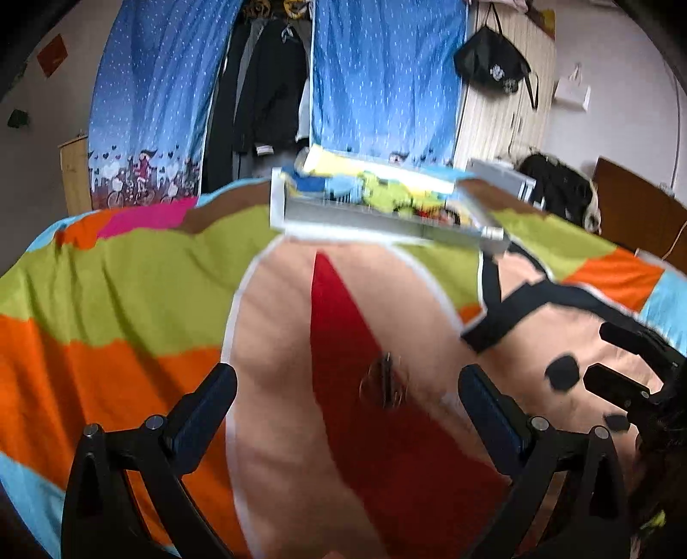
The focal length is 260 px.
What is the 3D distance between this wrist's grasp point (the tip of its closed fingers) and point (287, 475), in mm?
111

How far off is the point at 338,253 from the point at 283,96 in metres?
0.885

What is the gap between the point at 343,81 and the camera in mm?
777

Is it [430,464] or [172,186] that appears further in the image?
[172,186]

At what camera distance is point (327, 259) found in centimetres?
30.0

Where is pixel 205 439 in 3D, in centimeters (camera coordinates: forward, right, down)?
(7.1, -4.8, 5.2)

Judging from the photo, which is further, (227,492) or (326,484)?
(326,484)

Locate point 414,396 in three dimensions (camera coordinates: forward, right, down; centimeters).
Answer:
(24.4, 7.0, 10.7)

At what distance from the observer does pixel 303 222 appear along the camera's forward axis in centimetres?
31.5

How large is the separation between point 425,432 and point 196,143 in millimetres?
1067

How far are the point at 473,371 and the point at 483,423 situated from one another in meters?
0.023

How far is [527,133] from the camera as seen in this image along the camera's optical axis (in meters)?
1.016

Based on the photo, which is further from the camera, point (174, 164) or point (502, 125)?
point (502, 125)

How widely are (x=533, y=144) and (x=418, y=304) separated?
153.4 cm

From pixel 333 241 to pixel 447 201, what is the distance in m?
0.311

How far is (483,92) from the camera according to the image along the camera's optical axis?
87.3cm

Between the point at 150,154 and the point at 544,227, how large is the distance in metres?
1.337

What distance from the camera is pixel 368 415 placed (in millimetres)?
219

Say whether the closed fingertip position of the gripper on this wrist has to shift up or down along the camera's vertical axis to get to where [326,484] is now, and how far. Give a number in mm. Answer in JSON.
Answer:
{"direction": "down", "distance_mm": 105}

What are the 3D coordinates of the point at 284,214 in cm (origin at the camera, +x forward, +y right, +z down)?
(30.9, -7.4, -9.2)

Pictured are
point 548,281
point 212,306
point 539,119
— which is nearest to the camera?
point 212,306

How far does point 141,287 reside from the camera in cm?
24.8

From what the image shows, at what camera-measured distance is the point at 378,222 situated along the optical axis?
31.9cm

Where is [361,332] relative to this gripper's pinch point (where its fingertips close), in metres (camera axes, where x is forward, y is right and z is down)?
(0.145, 0.017, 0.011)

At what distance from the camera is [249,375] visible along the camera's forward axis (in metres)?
0.208

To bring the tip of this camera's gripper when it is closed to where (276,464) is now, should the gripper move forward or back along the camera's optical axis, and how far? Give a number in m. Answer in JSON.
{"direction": "forward", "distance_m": 0.032}

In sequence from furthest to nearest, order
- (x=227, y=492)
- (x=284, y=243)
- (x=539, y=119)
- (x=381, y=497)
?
1. (x=539, y=119)
2. (x=284, y=243)
3. (x=381, y=497)
4. (x=227, y=492)
